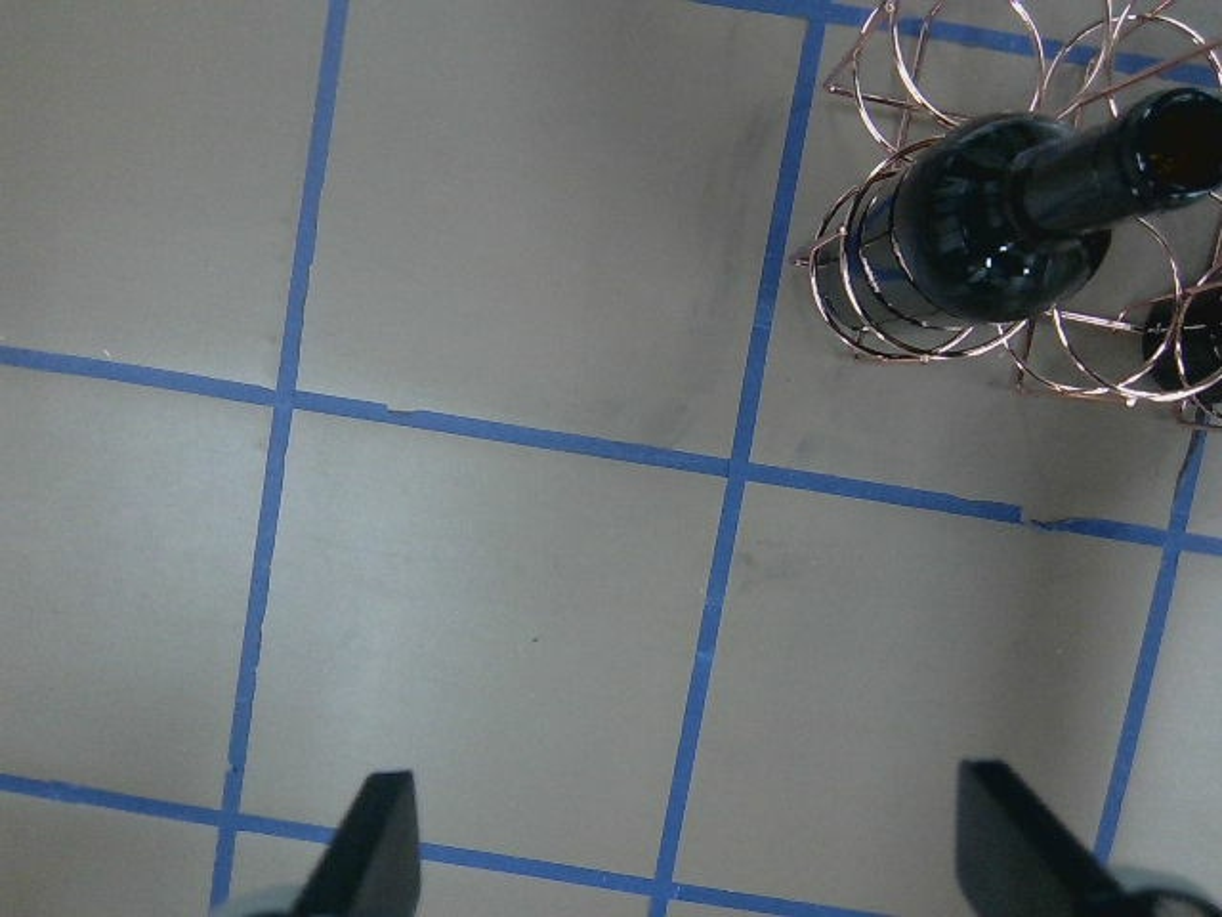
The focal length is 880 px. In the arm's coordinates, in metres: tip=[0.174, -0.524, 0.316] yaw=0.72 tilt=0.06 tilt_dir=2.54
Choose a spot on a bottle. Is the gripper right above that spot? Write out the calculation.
Bottle: at (982, 234)
Where the gripper would land: (648, 546)
Gap right in the image ≈ 0.107 m
Gap up in the image ≈ 0.127 m
Image right, in the arm's axes = (cos(yaw), sin(yaw)) = (cos(0.72), sin(0.72)) = (0.752, 0.659)
Image up, in the arm's axes = (-sin(yaw), cos(yaw)) = (-0.659, 0.752)
Move = gap right · image right + gap up · image up = 0.107 · (0.752, 0.659) + 0.127 · (-0.659, 0.752) = (-0.003, 0.166) m
Target = tip + move = (0.174, -0.524) + (-0.003, 0.166) = (0.171, -0.358) m
Distance to move = √((-0.003)² + 0.166²) = 0.166 m
Lined up (within 0.02 m)? 0.166 ≥ 0.02, so no
